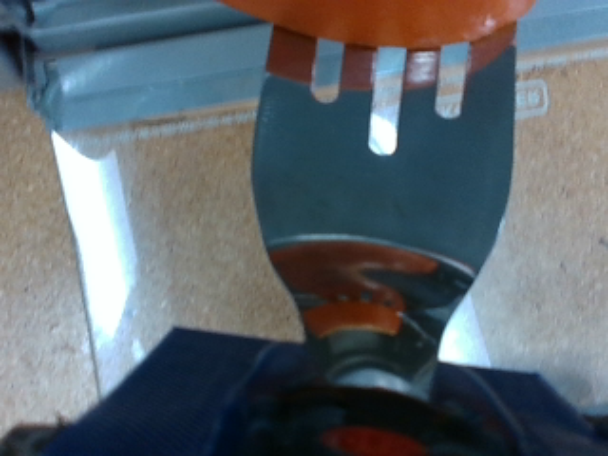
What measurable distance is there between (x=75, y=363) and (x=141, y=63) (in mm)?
135

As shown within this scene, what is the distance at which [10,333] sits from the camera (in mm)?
252

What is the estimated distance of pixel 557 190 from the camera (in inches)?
10.55

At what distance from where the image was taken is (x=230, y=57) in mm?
194

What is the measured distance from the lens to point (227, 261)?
258 mm

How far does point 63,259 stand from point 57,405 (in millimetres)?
62

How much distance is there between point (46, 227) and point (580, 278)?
23.9cm

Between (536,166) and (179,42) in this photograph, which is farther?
(536,166)

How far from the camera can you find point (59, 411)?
0.817 feet

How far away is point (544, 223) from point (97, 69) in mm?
197

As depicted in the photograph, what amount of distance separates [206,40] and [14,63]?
0.059m

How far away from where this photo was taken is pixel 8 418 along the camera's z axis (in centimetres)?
24.8

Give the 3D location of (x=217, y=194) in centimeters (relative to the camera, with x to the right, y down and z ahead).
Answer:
(-4.3, -1.4, 26.1)

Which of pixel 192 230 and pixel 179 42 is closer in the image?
pixel 179 42

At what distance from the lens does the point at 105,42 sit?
187 mm

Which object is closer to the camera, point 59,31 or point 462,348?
point 59,31

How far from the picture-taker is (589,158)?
0.270 m

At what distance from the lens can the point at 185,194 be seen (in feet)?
0.853

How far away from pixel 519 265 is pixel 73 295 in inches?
7.81

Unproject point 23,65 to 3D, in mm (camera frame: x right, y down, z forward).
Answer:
(-91, -51, 184)

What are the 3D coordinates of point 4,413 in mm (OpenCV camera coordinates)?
(-131, 79, 248)
